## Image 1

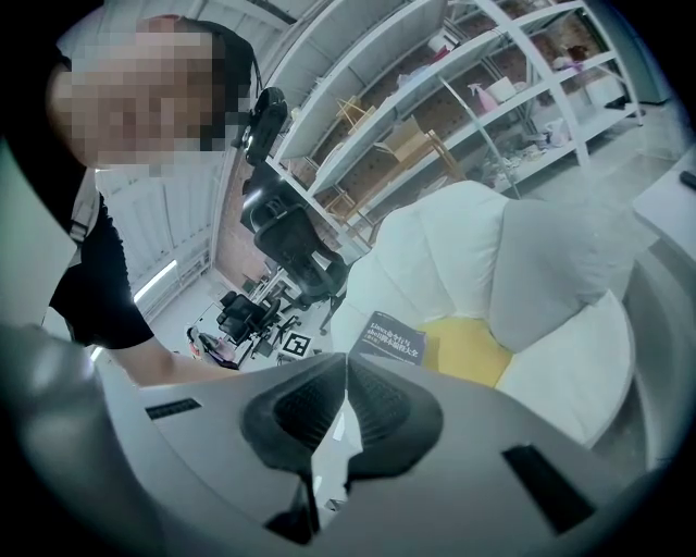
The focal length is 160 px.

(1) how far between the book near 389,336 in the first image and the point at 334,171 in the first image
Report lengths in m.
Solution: roughly 1.26 meters
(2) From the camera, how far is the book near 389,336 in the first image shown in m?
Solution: roughly 0.43 meters
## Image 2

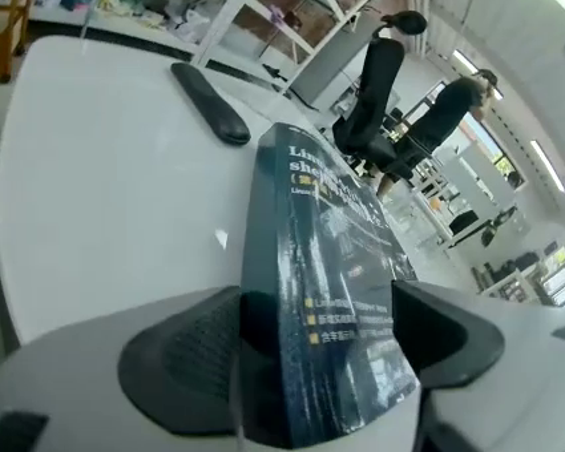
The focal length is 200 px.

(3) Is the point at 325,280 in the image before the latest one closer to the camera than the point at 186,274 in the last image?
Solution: nope
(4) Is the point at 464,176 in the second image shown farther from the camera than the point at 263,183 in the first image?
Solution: nope
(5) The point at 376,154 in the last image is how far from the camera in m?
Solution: roughly 1.03 meters
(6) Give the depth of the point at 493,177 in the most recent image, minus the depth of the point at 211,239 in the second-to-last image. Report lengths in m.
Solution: -2.55 meters
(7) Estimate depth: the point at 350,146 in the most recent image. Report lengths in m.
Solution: roughly 1.09 meters
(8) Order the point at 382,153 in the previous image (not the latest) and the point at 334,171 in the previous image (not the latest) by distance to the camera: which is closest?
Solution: the point at 334,171 in the previous image (not the latest)
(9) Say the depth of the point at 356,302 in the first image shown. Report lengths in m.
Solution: roughly 0.65 meters
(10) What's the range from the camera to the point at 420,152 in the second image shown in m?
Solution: roughly 0.91 meters
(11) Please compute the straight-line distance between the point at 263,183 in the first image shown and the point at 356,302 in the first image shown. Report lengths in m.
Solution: roughly 1.69 meters
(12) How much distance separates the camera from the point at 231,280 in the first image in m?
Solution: roughly 4.26 meters
